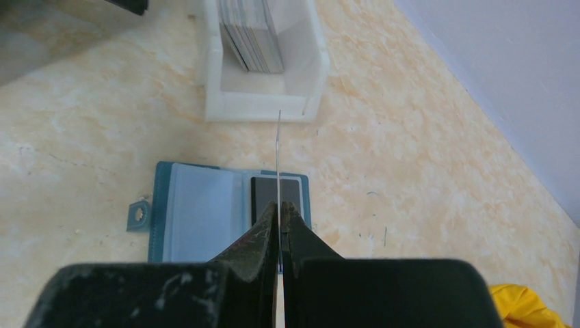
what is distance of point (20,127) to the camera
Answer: 235 millimetres
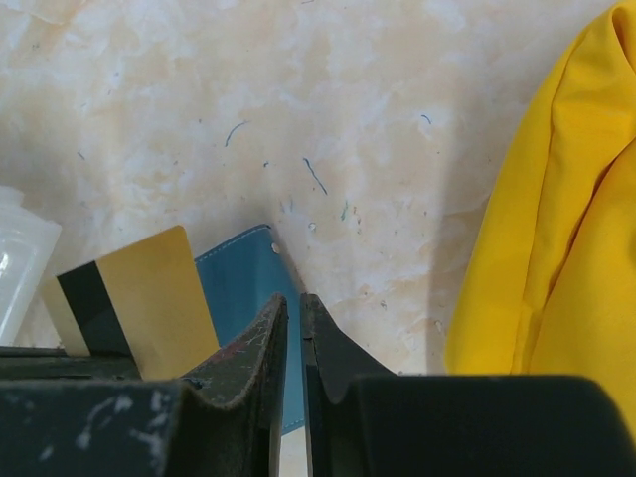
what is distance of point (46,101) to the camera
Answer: 274 millimetres
